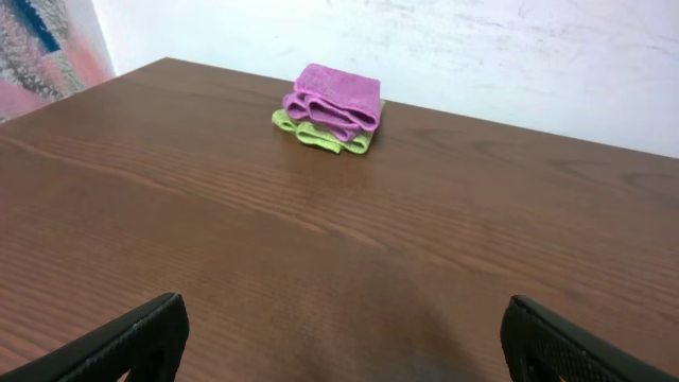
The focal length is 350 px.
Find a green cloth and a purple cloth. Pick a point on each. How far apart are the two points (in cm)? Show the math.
Green cloth: at (312, 134), depth ≈ 44.7 cm
Purple cloth: at (333, 100), depth ≈ 43.2 cm
Difference across the image ≈ 4.9 cm
Depth difference = 44.7 - 43.2 = 1.5 cm
Distance = √(difference across the image² + depth difference²) = √(4.9² + 1.5²) = 5.1 cm
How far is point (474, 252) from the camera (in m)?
0.336
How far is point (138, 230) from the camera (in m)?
0.322
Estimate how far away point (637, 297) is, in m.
0.307
